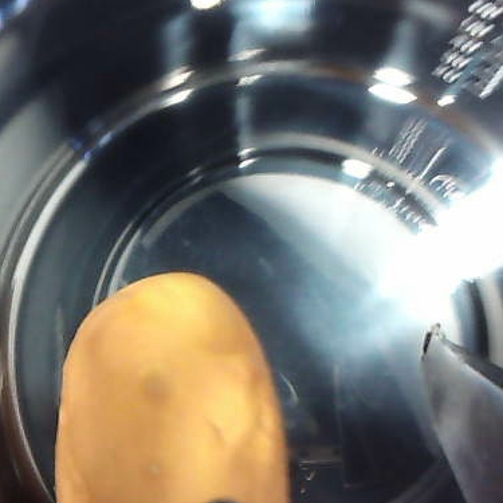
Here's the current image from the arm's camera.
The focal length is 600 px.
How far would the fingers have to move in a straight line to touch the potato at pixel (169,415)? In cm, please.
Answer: About 1.9 cm from the potato at pixel (169,415).
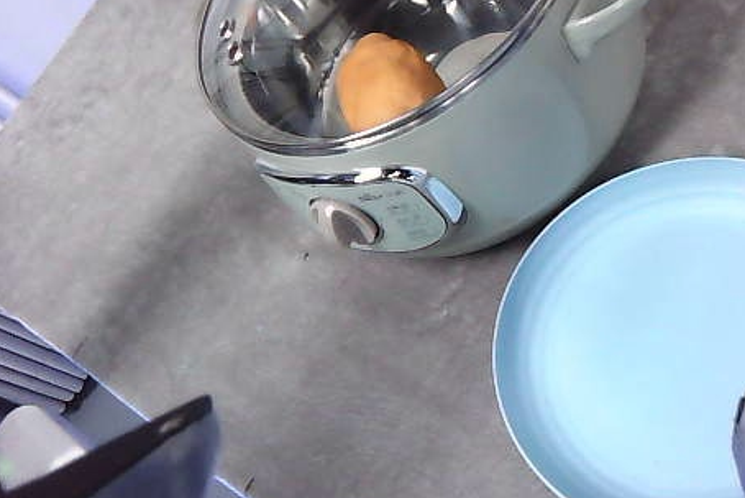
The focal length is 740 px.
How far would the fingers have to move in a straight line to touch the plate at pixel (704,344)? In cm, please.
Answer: About 27.5 cm from the plate at pixel (704,344).
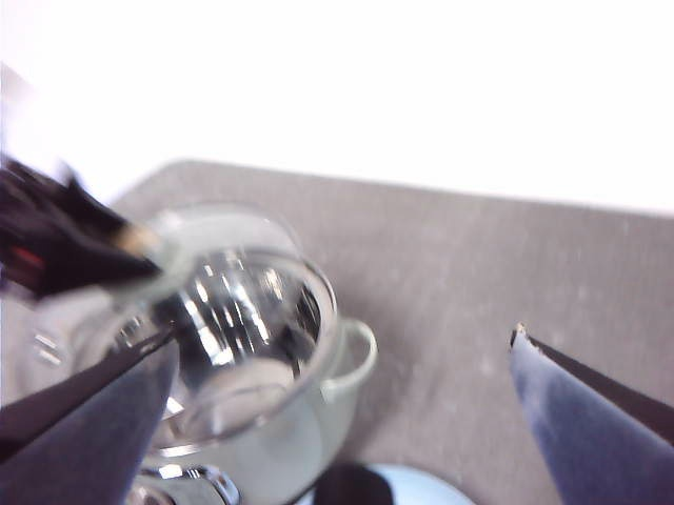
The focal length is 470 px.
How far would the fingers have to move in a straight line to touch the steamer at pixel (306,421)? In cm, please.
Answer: About 27.8 cm from the steamer at pixel (306,421).
